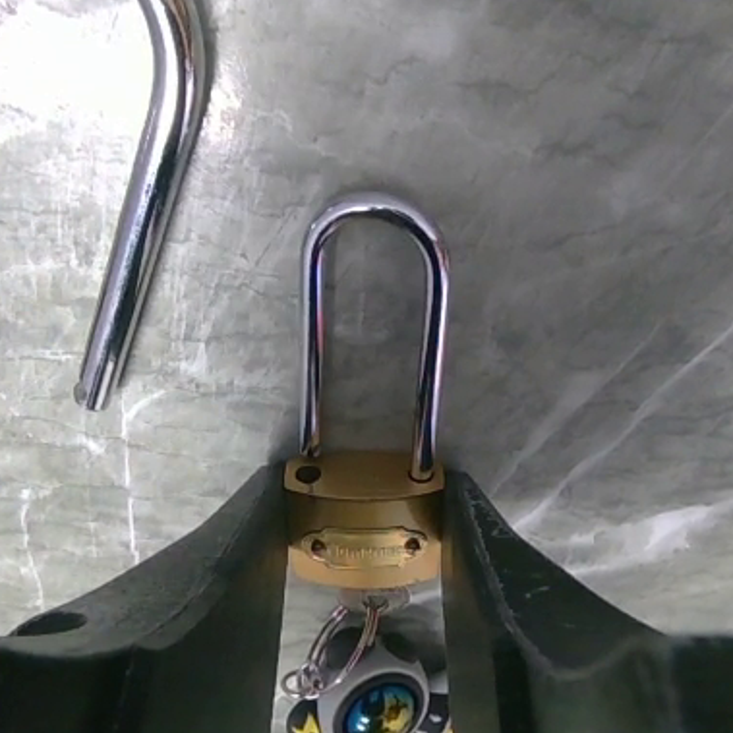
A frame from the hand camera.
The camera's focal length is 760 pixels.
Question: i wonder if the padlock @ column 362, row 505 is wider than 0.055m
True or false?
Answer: False.

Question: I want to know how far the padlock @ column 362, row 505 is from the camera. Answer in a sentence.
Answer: The camera sees the padlock @ column 362, row 505 at a depth of 139mm.

